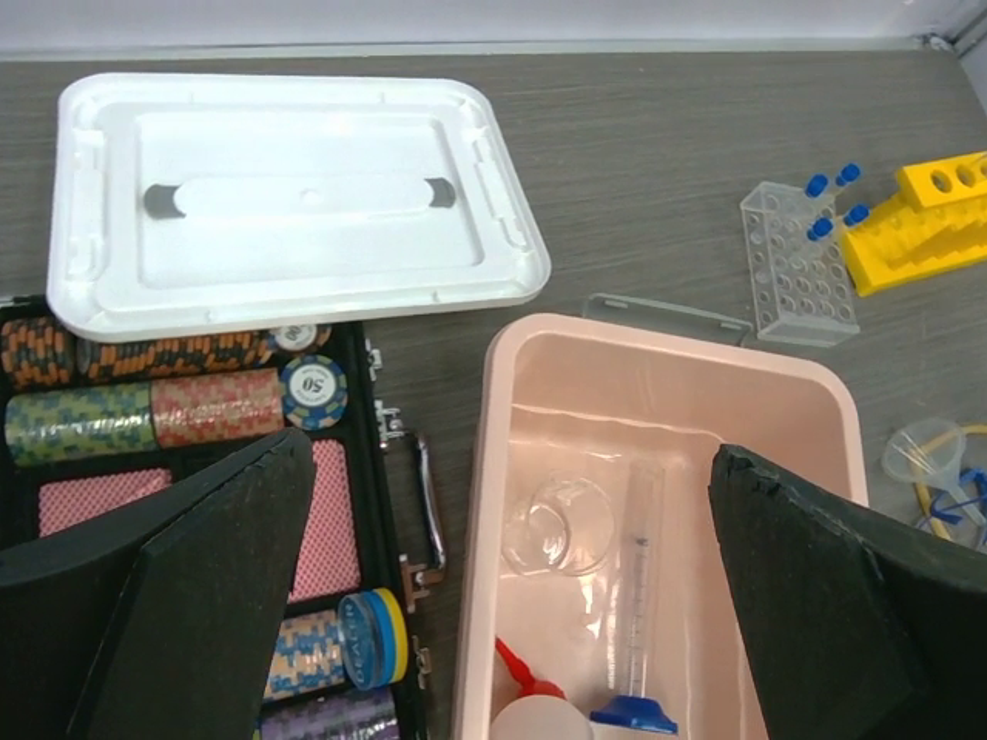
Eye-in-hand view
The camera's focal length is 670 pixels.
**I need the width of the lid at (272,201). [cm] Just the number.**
29.5

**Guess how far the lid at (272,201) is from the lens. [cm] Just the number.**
44.5

